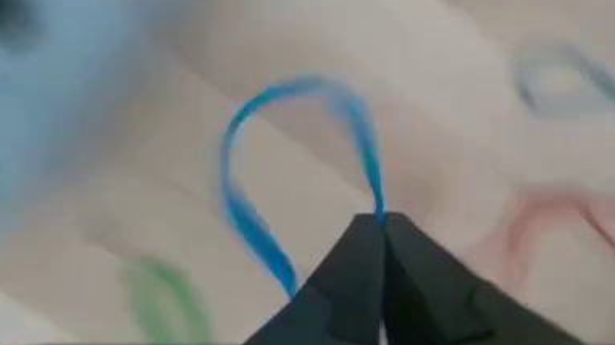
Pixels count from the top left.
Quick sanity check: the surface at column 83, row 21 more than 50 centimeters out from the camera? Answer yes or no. No.
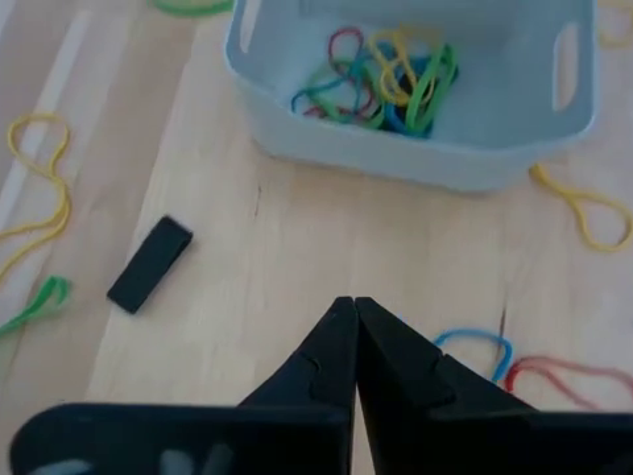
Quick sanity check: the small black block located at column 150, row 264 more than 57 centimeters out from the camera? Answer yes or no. No.
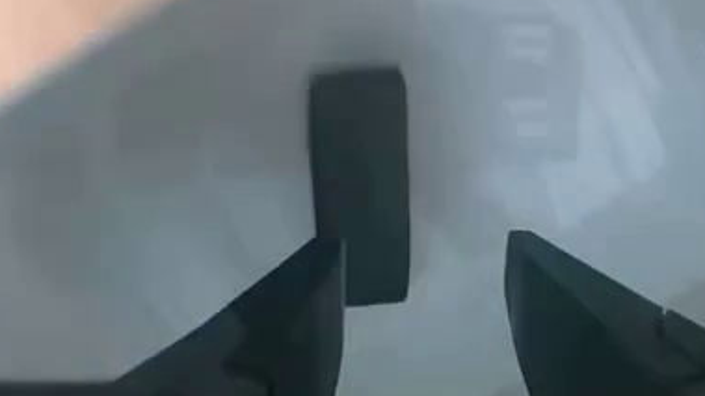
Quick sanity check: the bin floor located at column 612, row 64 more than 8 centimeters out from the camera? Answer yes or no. Yes.
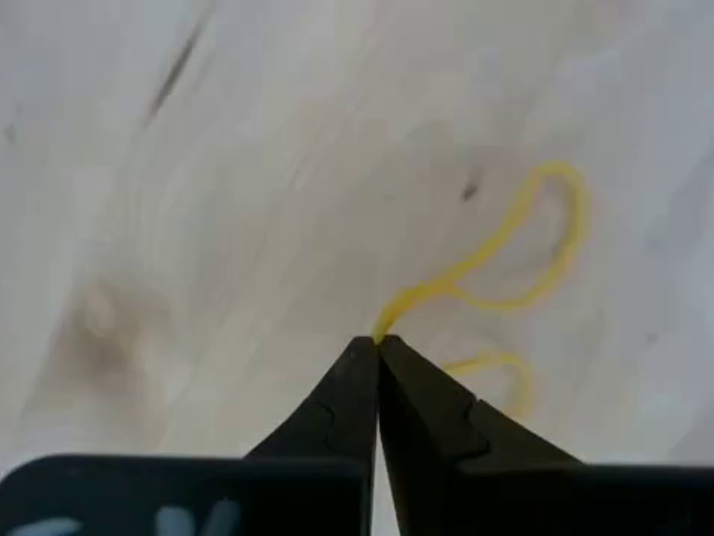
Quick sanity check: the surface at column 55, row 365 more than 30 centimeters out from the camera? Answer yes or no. No.
